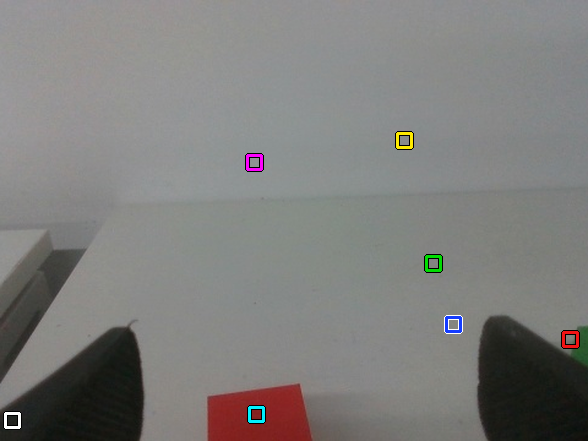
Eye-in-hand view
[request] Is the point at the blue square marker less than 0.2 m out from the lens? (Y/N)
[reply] N
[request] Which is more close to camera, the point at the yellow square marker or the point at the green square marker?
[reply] The point at the green square marker
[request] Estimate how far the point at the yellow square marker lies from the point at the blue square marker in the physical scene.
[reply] 0.266 m
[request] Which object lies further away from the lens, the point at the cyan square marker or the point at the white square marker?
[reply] The point at the cyan square marker
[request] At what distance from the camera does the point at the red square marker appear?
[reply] 0.396 m
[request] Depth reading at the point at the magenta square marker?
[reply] 0.625 m
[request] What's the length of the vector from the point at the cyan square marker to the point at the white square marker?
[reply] 0.209 m
